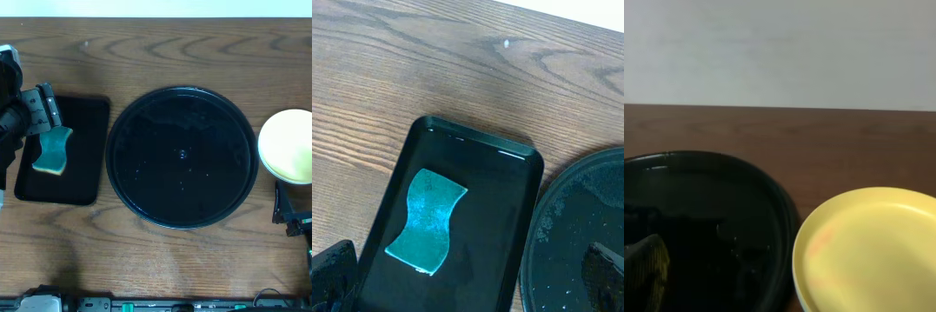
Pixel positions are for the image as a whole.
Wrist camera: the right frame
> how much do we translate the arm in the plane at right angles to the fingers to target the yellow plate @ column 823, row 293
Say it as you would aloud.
right: one centimetre, down: fifteen centimetres
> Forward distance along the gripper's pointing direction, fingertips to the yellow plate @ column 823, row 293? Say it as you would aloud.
eleven centimetres
